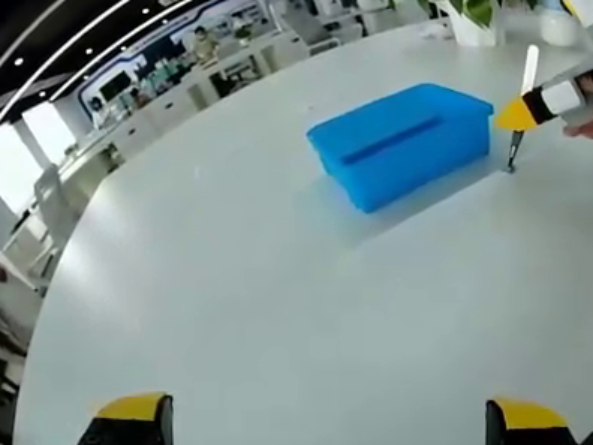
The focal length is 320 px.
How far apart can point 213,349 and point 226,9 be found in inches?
201.39

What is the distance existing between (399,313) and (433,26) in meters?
0.887

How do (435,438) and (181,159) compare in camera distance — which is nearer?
(435,438)

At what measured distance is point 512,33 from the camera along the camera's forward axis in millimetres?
599

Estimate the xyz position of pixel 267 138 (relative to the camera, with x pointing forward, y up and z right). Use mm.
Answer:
(529, 144, -52)

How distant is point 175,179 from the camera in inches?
23.14

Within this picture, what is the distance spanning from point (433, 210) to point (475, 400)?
164 mm

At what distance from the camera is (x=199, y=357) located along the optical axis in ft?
0.790

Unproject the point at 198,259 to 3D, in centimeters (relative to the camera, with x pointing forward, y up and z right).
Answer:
(34.6, -4.1, -11.2)

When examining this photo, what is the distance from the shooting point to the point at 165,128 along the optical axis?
2.228 meters

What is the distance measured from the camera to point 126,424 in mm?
76

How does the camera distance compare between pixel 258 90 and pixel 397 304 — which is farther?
pixel 258 90

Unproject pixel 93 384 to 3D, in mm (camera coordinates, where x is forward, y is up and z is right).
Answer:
(269, -172, -235)

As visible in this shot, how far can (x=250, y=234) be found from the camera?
0.339m

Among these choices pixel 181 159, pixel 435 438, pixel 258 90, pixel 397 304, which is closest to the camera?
pixel 435 438

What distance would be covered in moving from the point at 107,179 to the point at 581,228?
48.16 inches

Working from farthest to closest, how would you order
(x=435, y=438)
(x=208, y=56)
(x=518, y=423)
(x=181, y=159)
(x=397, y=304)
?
(x=208, y=56) > (x=181, y=159) > (x=397, y=304) > (x=435, y=438) > (x=518, y=423)

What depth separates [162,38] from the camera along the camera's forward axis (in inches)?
154.06

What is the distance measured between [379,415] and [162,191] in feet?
1.793

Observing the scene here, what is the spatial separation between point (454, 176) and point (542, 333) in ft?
0.581

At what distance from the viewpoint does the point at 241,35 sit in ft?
12.622

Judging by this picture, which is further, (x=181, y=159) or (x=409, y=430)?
(x=181, y=159)

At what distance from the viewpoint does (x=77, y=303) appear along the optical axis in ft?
1.371
